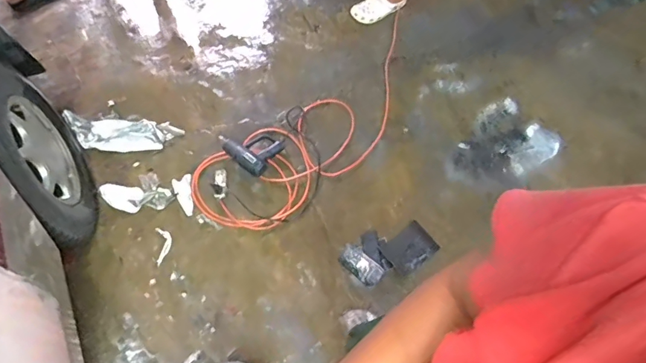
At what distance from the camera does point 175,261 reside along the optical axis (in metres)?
1.606

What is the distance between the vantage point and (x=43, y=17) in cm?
221.3

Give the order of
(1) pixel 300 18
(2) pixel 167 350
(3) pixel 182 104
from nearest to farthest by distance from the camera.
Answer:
(2) pixel 167 350 < (3) pixel 182 104 < (1) pixel 300 18

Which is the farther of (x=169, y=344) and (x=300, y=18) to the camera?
(x=300, y=18)

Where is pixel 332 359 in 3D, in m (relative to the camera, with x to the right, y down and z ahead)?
(0.033, 0.591, 1.464)

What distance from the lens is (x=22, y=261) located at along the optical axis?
1038mm

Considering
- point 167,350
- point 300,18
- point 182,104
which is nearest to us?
point 167,350

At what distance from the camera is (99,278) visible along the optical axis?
1565 mm

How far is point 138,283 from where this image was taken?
5.112 ft

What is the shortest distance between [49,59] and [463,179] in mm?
1905

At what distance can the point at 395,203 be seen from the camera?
5.187ft

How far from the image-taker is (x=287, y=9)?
213.0 cm

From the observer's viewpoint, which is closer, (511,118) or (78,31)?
(511,118)

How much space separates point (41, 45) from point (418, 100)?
1.781 meters

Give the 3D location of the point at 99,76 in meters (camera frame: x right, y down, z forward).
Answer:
(-1.012, -0.477, 1.992)

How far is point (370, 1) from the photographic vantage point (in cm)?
205.2

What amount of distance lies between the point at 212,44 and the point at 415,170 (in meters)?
1.119

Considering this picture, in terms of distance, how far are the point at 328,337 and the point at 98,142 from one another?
47.56 inches

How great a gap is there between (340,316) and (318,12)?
4.609ft

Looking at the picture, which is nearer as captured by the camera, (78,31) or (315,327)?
(315,327)

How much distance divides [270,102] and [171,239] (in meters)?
0.724

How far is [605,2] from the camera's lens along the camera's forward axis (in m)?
2.088

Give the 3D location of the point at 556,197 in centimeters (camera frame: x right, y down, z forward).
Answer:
(17.7, 1.2, 33.3)
